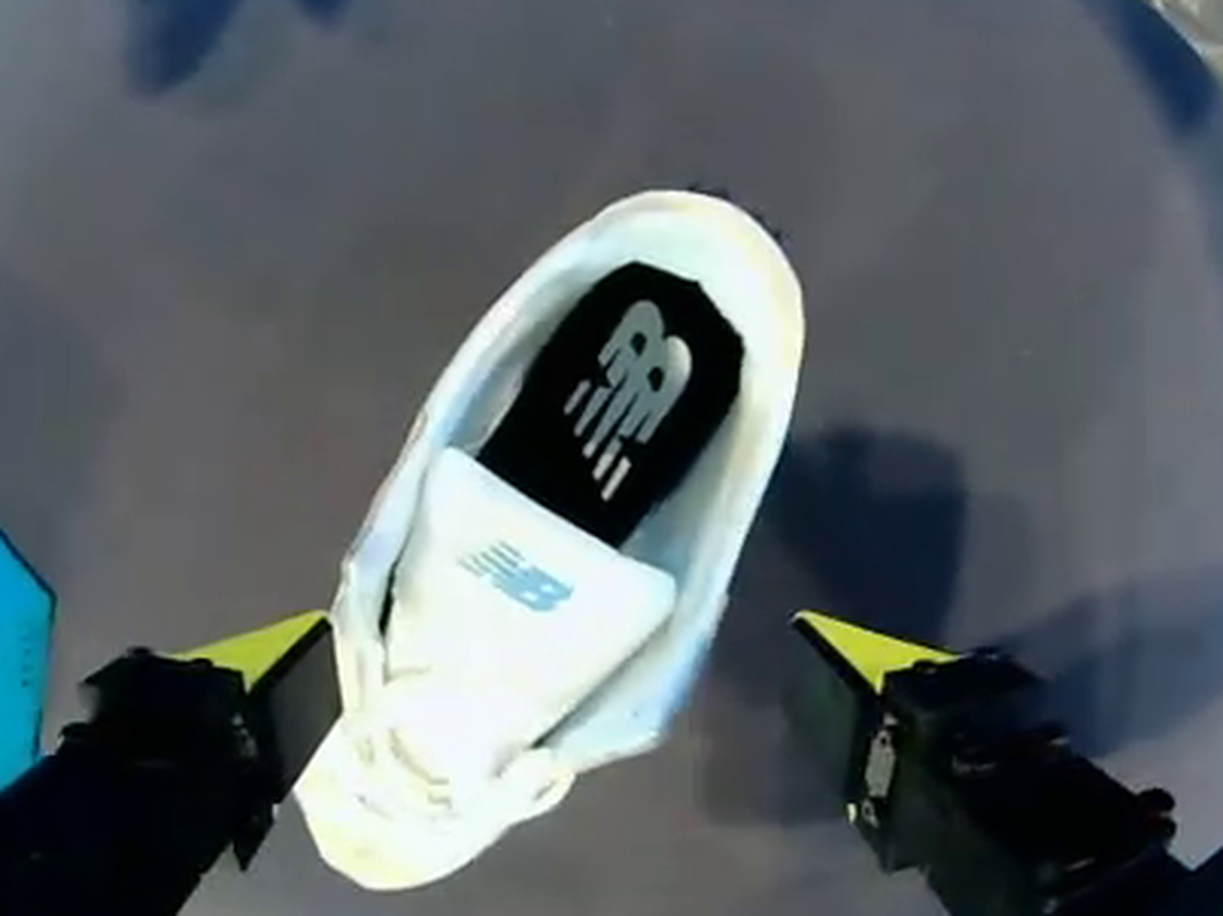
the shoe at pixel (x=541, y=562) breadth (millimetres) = 89
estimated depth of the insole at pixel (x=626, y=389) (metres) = 0.202
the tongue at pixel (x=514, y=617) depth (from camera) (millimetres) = 146
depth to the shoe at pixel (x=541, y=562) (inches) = 5.7
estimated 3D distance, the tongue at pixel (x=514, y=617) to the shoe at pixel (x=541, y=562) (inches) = 0.6
